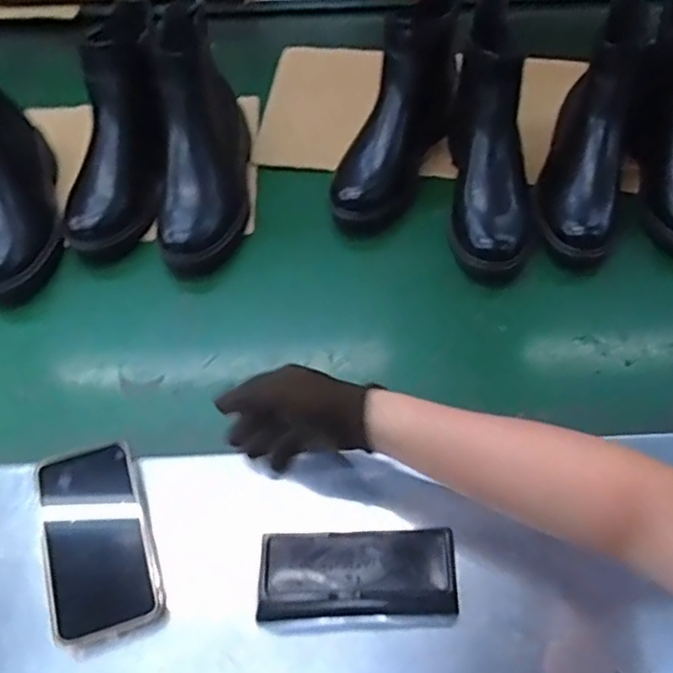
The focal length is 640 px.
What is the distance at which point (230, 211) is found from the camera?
2.554 feet

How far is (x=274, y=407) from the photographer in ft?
1.658

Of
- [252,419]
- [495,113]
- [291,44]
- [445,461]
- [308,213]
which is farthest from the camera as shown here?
[291,44]

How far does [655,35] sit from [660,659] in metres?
0.619

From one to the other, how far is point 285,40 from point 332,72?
11.8 centimetres

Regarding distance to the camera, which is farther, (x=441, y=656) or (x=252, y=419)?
(x=252, y=419)

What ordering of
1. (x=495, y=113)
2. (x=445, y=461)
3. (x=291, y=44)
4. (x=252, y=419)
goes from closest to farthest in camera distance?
(x=445, y=461) → (x=252, y=419) → (x=495, y=113) → (x=291, y=44)

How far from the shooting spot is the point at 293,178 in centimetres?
80.5

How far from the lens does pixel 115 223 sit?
0.748 meters

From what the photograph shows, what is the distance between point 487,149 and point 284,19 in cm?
46.0

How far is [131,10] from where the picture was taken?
30.29 inches

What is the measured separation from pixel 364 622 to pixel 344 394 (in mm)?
177

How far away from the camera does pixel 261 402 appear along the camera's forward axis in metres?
0.510

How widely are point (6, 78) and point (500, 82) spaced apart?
77.9 centimetres

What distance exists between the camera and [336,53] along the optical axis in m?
0.908

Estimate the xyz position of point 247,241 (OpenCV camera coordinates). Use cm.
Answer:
(-9.9, -10.4, 76.4)

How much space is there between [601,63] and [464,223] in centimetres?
22.1

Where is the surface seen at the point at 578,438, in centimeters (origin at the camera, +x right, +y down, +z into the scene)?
(17.3, 7.4, 44.1)

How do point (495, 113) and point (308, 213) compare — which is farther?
point (308, 213)

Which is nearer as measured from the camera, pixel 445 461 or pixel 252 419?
pixel 445 461

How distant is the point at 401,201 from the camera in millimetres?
765

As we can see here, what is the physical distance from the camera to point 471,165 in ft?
2.294

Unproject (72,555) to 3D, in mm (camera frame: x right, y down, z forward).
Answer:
(-210, 178, 513)
